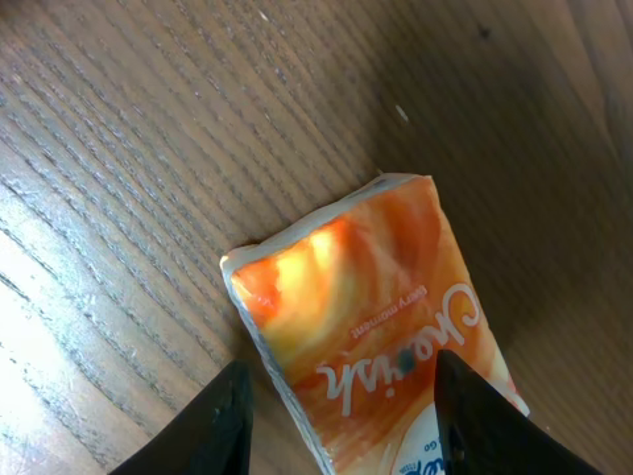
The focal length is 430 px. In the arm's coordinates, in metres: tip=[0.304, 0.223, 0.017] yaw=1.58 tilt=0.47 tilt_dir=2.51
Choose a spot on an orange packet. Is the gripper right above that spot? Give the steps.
Orange packet: pixel (376, 317)
Where the gripper would land: (332, 392)
Error right in the picture ≈ 0.009 m
Error up in the picture ≈ 0.017 m
Picture right, in the arm's axes = (cos(yaw), sin(yaw)) = (cos(1.58), sin(1.58)) = (-0.009, 1.000)
Picture up, in the arm's axes = (-sin(yaw), cos(yaw)) = (-1.000, -0.009)
Move = error right × picture right + error up × picture up = 0.009 × (-0.009, 1.000) + 0.017 × (-1.000, -0.009) = (-0.017, 0.009) m
New position = tip + move = (0.304, 0.223) + (-0.017, 0.009) = (0.287, 0.232) m
Length of the move = √((-0.017)² + 0.009²) = 0.019 m
Lined up (within 0.02 m)? 0.019 < 0.02, so yes
